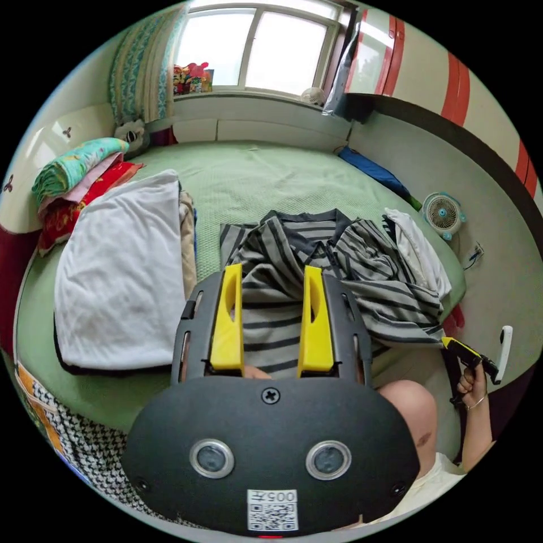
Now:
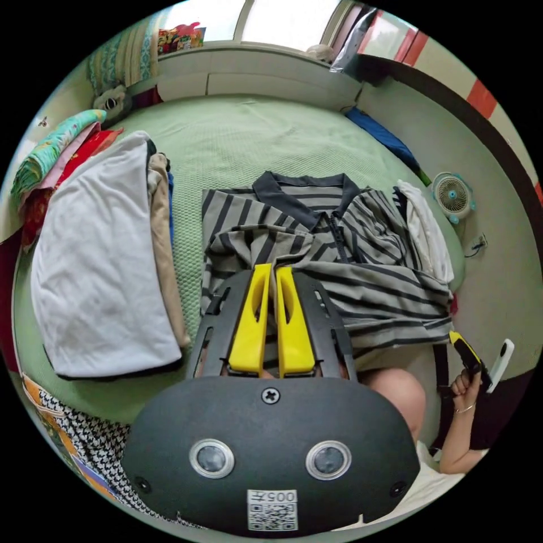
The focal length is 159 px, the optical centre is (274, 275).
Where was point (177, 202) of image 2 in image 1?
[199, 232]
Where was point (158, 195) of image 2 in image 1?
[186, 224]
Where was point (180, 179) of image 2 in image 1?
[201, 214]
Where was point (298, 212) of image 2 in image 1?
[299, 242]
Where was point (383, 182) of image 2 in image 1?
[372, 213]
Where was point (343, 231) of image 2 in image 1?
[337, 256]
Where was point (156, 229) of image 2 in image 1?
[184, 250]
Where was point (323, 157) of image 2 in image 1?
[318, 196]
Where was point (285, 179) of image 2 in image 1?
[287, 216]
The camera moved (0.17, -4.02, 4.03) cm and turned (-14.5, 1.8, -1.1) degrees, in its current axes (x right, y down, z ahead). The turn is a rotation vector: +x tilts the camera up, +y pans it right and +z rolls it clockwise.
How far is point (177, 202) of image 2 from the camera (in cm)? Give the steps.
Match in image 1: (199, 232)
Lens distortion: too large to triangulate
Depth by eye ≈ 22.9 cm
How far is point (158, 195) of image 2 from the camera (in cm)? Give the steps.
Match in image 1: (186, 224)
Lens distortion: too large to triangulate
Depth by eye ≈ 17.3 cm
